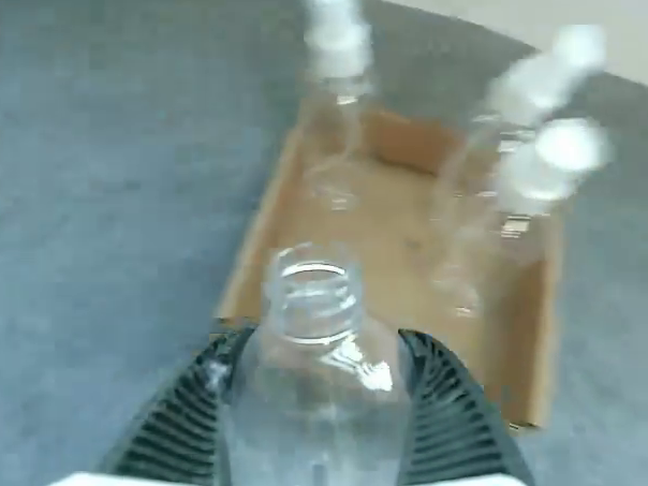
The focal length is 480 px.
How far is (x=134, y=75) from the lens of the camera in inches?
13.81

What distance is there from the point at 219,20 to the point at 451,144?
8.33 inches

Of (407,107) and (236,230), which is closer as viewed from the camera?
(236,230)

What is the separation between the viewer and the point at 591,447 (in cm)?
24.1

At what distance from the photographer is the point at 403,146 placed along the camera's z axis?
1.006ft

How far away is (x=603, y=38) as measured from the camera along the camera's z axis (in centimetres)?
35.1

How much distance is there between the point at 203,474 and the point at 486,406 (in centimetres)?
5.3

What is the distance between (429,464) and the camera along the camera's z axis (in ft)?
0.274

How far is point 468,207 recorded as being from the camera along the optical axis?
1.002 feet

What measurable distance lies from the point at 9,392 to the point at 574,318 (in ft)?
1.003

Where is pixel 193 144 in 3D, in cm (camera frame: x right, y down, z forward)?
(-8.6, -6.5, 32.4)

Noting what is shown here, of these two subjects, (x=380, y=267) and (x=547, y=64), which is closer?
(x=547, y=64)

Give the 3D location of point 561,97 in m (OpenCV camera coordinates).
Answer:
(0.094, -0.058, 0.189)

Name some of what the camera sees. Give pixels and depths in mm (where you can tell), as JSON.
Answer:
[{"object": "clear bottle", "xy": [309, 418]}, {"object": "cardboard box", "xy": [258, 260], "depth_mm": 253}]

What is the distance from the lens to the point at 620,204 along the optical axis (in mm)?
312

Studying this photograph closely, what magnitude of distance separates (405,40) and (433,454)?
35.3cm

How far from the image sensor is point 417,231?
0.978 ft

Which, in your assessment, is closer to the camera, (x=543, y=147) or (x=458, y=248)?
(x=543, y=147)
